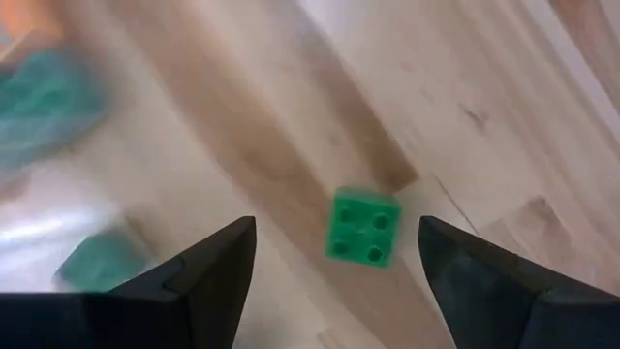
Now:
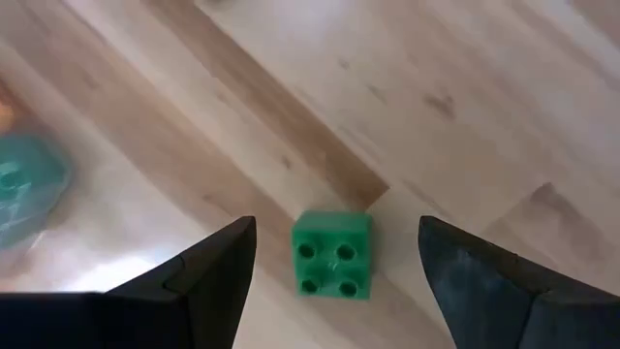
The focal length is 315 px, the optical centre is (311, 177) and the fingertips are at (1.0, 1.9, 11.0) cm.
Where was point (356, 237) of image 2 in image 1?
[392, 211]
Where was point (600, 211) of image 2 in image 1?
[574, 225]
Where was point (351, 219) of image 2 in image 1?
[383, 198]
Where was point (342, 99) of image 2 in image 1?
[398, 96]
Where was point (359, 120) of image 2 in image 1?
[408, 117]
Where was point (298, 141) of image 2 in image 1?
[350, 123]
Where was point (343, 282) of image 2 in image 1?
[372, 248]
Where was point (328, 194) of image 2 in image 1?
[365, 175]
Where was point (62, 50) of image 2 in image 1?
out of view
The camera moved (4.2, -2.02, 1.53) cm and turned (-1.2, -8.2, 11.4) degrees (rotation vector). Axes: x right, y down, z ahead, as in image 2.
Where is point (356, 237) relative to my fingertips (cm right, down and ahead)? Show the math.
Same point in image 1: (392, 211)
Lens distortion: small
Without the rotation = (392, 211) rotated by (1.2, 8.2, -11.4) degrees = (447, 184)
Shift in x = 447 - 356 = 91 px
Pixels from centre = 447 - 311 = 136 px
Depth = (focal length × move right - pixels from centre × move ahead) / shift = (315 × 4.2 - 136 × 1.53) / 91 = (1323 - 208.08) / 91 = 1114.92 / 91 = 12.3 cm
Right of the camera = (x - centre x) × depth / focal length = (356 - 311) × 12.3 / 315 = 1.8 cm
Down from the camera = (y - centre y) × depth / focal length = (237 - 177) × 12.3 / 315 = 2.3 cm
From the fingertips = (right, down, depth) - fingertips = (1.8, 2.3, 12.3) - (1.0, 1.9, 11.0) = (0.8, 0.4, 1.3) cm
Would closing now pinch that exact spot? maybe
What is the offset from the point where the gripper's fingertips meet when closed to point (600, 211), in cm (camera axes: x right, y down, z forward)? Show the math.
Same point in image 1: (574, 225)
Lens distortion: small
Without the rotation = (574, 225) rotated by (1.2, 8.2, -11.4) degrees = (666, 159)
Shift in x = 666 - 600 = 66 px
Pixels from centre = 666 - 311 = 355 px
Depth = (focal length × move right - pixels from centre × move ahead) / shift = (315 × 4.2 - 355 × 1.53) / 66 = (1323 - 543.15) / 66 = 779.85 / 66 = 11.8 cm
Right of the camera ≈ 11.0 cm
Down from the camera ≈ 1.3 cm
From the fingertips = (right, down, depth) - fingertips = (11.0, 1.3, 11.8) - (1.0, 1.9, 11.0) = (10.0, -0.6, 0.8) cm
Would closing now pinch that exact spot? no
